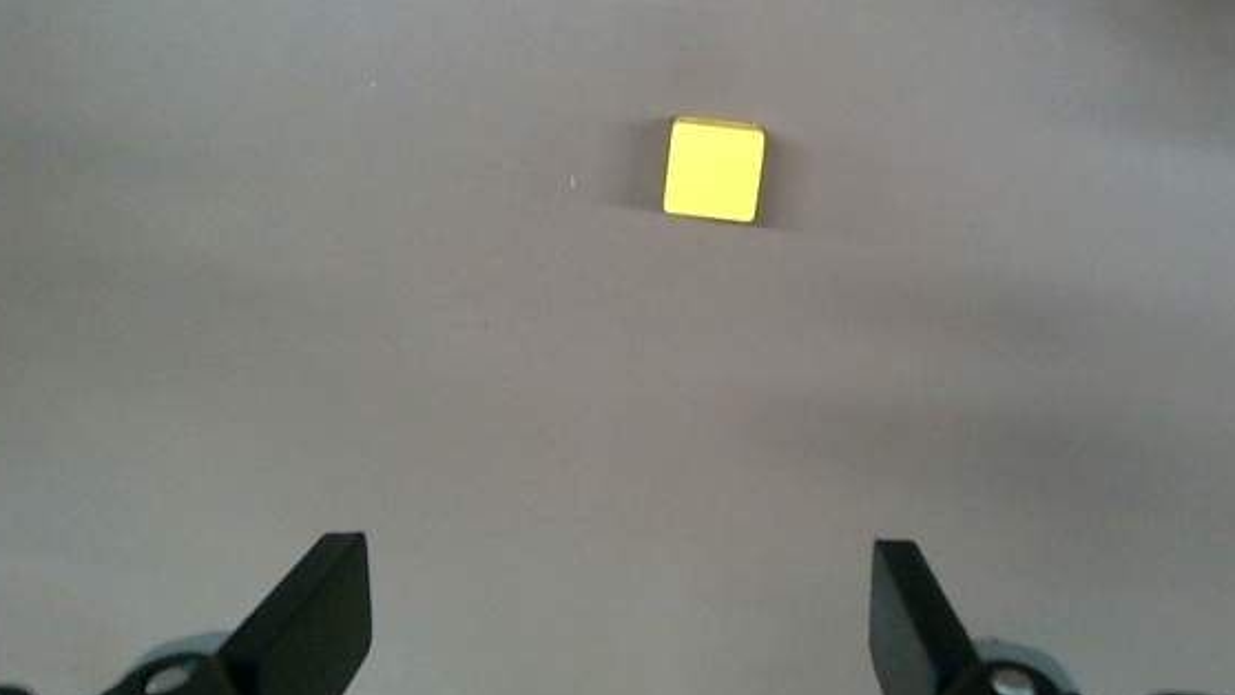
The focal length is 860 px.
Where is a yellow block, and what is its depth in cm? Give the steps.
Position in the image: (715, 156)
Endpoints: (708, 218), (720, 123)
Size in the image = √((720 - 708)² + (218 - 123)²) = 96 px
Actual size ≈ 5.1 cm
Distance from the camera = focal length × actual size / size in the image = 860 × 5.1 / 96 = 45.7 cm
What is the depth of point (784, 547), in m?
0.566
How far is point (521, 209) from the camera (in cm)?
52.3
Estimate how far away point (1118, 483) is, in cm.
54.7
